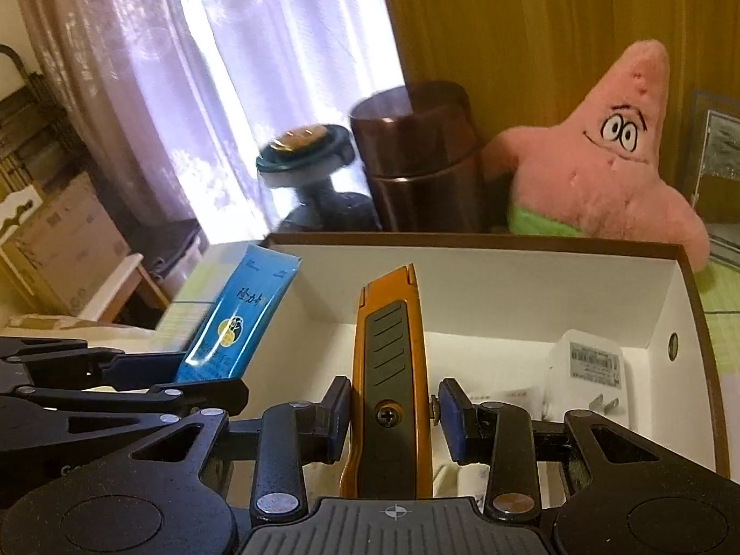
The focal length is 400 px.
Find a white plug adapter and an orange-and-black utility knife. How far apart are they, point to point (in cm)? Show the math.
White plug adapter: at (585, 376), depth: about 25.9 cm
Orange-and-black utility knife: at (391, 376), depth: about 13.7 cm
Difference across the image: about 13.9 cm
Depth difference = 25.9 - 13.7 = 12.2 cm
Straight-line distance = sqrt(difference across the image^2 + depth difference^2) = sqrt(13.9^2 + 12.2^2) = 18.5 cm
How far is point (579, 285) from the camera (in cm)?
28.0
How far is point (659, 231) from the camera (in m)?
0.286
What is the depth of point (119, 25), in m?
1.030
